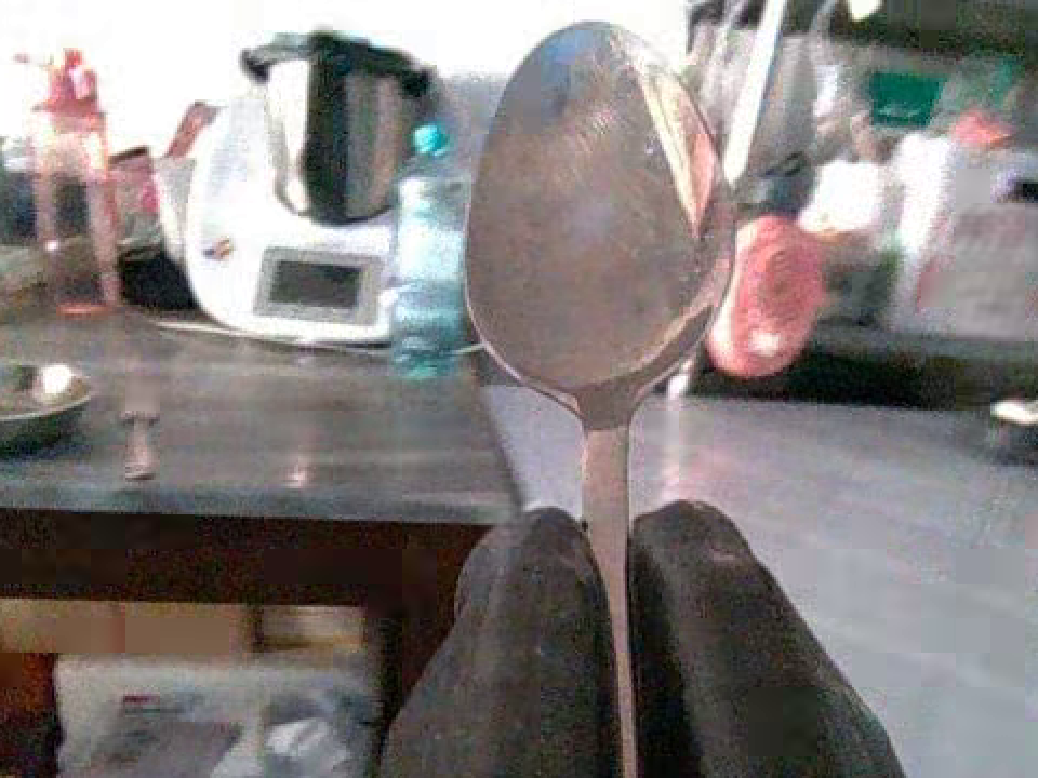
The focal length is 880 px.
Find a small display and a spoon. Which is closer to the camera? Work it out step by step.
Small display: at (321, 286), depth: about 92.8 cm
Spoon: at (600, 212), depth: about 12.2 cm
Depths: 12.2 < 92.8
Closer: spoon
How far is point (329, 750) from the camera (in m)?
1.01
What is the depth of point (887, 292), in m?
0.94
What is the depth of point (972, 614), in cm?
47.6
